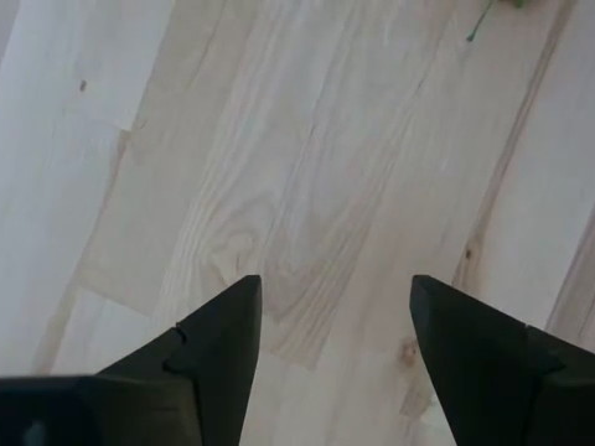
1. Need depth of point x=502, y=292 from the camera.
19.0 cm.
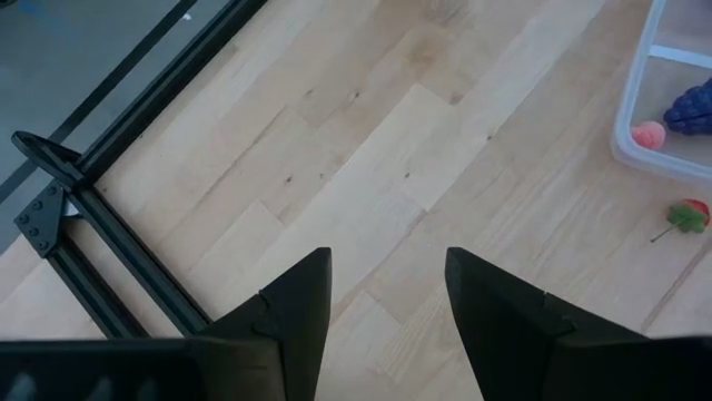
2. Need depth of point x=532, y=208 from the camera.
31.8 cm.
